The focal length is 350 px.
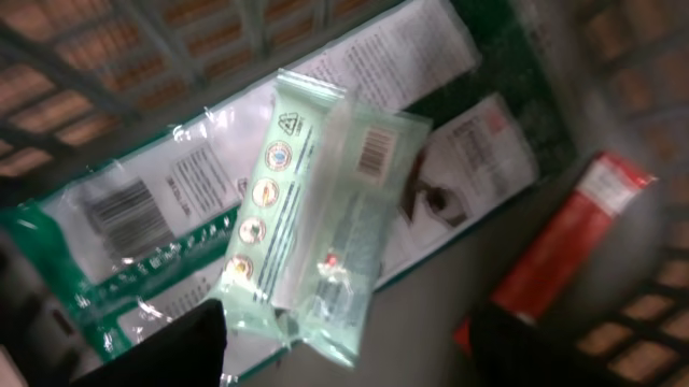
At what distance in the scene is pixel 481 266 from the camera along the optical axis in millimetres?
213

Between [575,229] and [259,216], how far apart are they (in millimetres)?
191

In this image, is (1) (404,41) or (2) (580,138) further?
(2) (580,138)

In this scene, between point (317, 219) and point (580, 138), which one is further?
point (580, 138)

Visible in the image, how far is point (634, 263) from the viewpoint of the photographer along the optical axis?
21.9 centimetres

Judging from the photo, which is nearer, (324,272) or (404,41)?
(324,272)

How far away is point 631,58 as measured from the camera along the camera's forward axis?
19.5 centimetres

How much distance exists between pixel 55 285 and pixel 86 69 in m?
0.114

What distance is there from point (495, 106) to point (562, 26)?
69 millimetres

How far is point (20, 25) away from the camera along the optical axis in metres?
0.100

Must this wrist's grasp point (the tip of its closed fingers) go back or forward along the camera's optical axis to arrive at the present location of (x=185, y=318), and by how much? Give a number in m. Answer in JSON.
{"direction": "back", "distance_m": 0.017}

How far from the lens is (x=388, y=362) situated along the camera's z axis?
206 millimetres

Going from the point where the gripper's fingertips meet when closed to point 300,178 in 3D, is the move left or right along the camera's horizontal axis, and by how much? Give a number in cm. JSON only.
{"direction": "left", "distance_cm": 2.2}

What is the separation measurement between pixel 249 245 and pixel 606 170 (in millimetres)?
222

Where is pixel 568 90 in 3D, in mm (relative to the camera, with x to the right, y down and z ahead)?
(139, -65, 217)

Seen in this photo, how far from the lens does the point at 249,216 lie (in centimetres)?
17.1

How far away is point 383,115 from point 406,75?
0.090 ft

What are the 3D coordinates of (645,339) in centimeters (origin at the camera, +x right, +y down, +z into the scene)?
(16.2, 7.9, 18.8)

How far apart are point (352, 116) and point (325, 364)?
14.2cm

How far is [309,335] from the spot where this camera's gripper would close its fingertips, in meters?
0.095

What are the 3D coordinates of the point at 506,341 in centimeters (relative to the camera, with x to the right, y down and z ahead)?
(3.6, 3.3, 7.8)

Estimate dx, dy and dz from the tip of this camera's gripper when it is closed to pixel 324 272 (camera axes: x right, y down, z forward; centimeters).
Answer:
(-1.0, 0.5, 7.9)

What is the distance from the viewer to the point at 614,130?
21.8cm

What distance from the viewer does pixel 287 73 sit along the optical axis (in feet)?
0.614

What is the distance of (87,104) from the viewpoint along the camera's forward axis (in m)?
0.147
